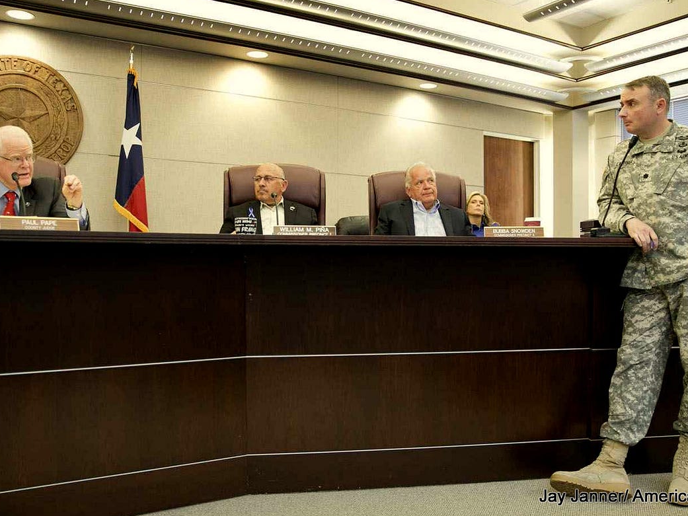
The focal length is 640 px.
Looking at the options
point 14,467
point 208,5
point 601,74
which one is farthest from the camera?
point 601,74

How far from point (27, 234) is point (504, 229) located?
1664 millimetres

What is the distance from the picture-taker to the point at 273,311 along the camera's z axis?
2.35 m

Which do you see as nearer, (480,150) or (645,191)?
(645,191)

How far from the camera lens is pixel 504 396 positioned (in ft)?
8.30

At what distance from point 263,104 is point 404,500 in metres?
3.96

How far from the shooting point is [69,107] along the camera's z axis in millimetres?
4605

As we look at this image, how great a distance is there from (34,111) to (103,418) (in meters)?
3.12

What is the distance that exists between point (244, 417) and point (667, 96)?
202cm

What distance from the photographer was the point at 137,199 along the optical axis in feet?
15.0

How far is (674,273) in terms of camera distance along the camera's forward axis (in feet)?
7.72

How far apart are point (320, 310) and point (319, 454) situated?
0.54m

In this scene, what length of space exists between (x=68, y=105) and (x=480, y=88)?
12.3ft

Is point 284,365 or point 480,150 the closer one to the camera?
point 284,365

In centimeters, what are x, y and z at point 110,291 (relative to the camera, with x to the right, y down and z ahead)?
(-78, 11, 212)

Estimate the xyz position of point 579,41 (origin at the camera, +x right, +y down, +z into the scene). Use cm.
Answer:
(238, -219, 647)

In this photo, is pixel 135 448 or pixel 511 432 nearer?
pixel 135 448

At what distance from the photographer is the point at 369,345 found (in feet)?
7.96

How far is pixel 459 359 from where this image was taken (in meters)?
2.50

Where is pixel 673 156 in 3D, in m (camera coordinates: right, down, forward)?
(1.25, -0.38, 2.44)

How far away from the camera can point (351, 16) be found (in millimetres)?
4859

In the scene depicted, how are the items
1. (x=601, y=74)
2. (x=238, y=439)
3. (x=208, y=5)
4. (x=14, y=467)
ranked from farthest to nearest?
1. (x=601, y=74)
2. (x=208, y=5)
3. (x=238, y=439)
4. (x=14, y=467)

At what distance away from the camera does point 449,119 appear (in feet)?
21.6
